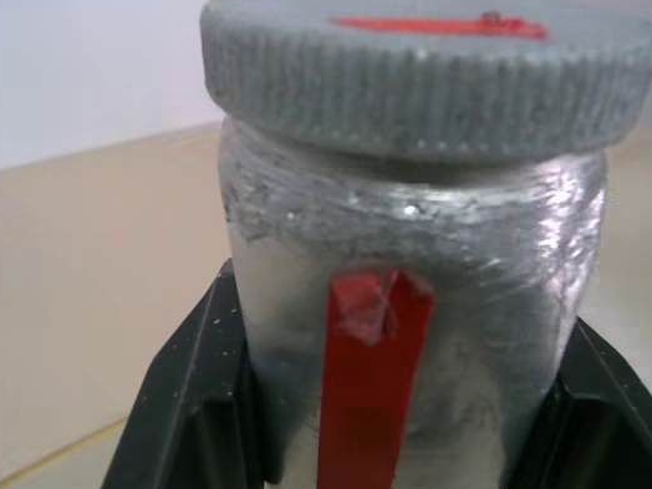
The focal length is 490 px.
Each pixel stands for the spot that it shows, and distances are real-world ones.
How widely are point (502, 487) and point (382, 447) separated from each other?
0.023 metres

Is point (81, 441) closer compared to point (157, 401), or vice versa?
point (157, 401)

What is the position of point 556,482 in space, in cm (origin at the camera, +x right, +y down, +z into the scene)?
(3.1, 3.2, 6.6)

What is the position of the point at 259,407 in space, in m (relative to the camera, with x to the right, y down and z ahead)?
(-0.009, 0.022, 0.066)

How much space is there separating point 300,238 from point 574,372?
1.56 inches

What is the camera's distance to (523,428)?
64 millimetres

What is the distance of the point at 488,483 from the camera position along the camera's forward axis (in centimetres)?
6.7

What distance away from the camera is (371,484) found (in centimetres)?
6.2

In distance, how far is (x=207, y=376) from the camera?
0.061m

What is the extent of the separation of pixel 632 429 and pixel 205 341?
2.11 inches

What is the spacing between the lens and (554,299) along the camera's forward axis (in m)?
0.056

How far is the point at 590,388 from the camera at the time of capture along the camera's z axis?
6.2 centimetres

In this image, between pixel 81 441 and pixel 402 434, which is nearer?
pixel 402 434

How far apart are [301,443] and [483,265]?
3.2cm

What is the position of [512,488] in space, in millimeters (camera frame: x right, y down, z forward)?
(26, 35, 70)

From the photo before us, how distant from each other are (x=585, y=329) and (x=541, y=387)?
0.61 inches

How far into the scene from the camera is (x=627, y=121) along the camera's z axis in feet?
0.174

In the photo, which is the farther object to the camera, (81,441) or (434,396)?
(81,441)

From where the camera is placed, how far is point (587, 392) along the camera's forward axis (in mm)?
61

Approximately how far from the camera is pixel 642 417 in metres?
0.059

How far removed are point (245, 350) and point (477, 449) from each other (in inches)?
1.26
